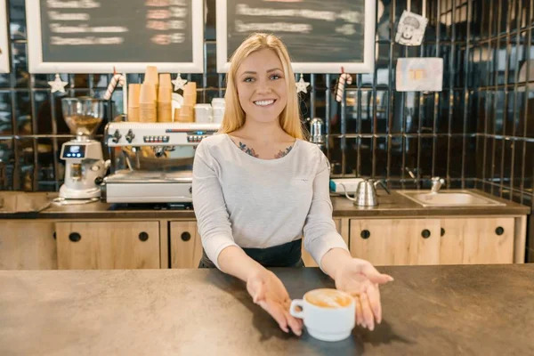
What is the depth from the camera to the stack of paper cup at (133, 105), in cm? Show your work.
Edges: (134, 83), (132, 121)
Actual size parallel to the image plane ≈ 19.9 cm
Size in pixels = √((134 − 132)² + (121 − 83)²) = 38 px
Focal length ≈ 540 px
Distance = focal length × actual size / size in pixels = 540 × 19.9 / 38 = 282.8 cm
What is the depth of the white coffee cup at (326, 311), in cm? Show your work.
Edges: (289, 310), (355, 310)
Actual size parallel to the image plane ≈ 11.5 cm
Size in pixels = 355 − 289 = 66 px
Distance = focal length × actual size / size in pixels = 540 × 11.5 / 66 = 94.1 cm
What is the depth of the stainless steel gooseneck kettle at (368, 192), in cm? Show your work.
Edges: (346, 197), (388, 188)
Actual size parallel to the image plane ≈ 21.7 cm
Size in pixels = √((388 − 346)² + (197 − 188)²) = 43 px
Distance = focal length × actual size / size in pixels = 540 × 21.7 / 43 = 272.5 cm
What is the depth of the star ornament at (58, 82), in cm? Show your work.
Edges: (47, 82), (67, 82)
Actual size parallel to the image plane ≈ 11.7 cm
Size in pixels = 67 − 47 = 20 px
Distance = focal length × actual size / size in pixels = 540 × 11.7 / 20 = 315.9 cm
